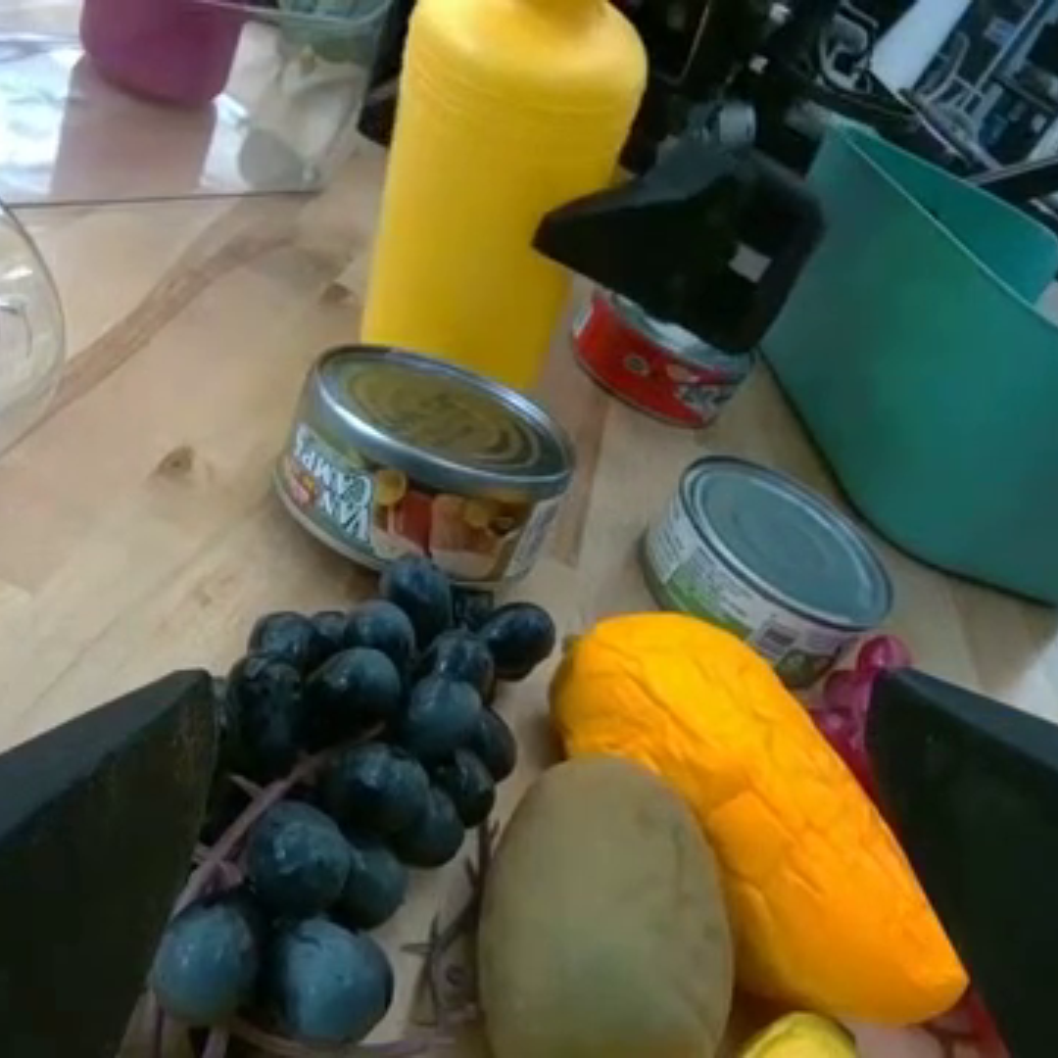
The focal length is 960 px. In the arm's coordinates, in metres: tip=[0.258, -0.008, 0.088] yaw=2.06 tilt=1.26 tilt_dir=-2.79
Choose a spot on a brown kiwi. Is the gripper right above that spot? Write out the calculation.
Brown kiwi: at (592, 900)
Spot straight below the gripper: (348, 972)
Error right in the picture ≈ 0.044 m
Error up in the picture ≈ 0.021 m
Picture right, in the arm's axes = (cos(yaw), sin(yaw)) = (cos(2.06), sin(2.06)) = (-0.470, 0.883)
Picture up, in the arm's axes = (-sin(yaw), cos(yaw)) = (-0.883, -0.470)
Move = error right × picture right + error up × picture up = 0.044 × (-0.470, 0.883) + 0.021 × (-0.883, -0.470) = (-0.039, 0.029) m
Target = tip + move = (0.258, -0.008) + (-0.039, 0.029) = (0.219, 0.021) m
Length of the move = √((-0.039)² + 0.029²) = 0.049 m
Lined up (within 0.02 m)? 0.049 ≥ 0.02, so no
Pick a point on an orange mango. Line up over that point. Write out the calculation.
Orange mango: at (765, 797)
Spot straight below the gripper: (348, 972)
Error right in the picture ≈ 0.089 m
Error up in the picture ≈ 0.054 m
Picture right, in the arm's axes = (cos(yaw), sin(yaw)) = (cos(2.06), sin(2.06)) = (-0.470, 0.883)
Picture up, in the arm's axes = (-sin(yaw), cos(yaw)) = (-0.883, -0.470)
Move = error right × picture right + error up × picture up = 0.089 × (-0.470, 0.883) + 0.054 × (-0.883, -0.470) = (-0.090, 0.053) m
Target = tip + move = (0.258, -0.008) + (-0.090, 0.053) = (0.168, 0.045) m
Length of the move = √((-0.090)² + 0.053²) = 0.104 m
Lined up before moving (within 0.02 m)? 0.104 ≥ 0.02, so no
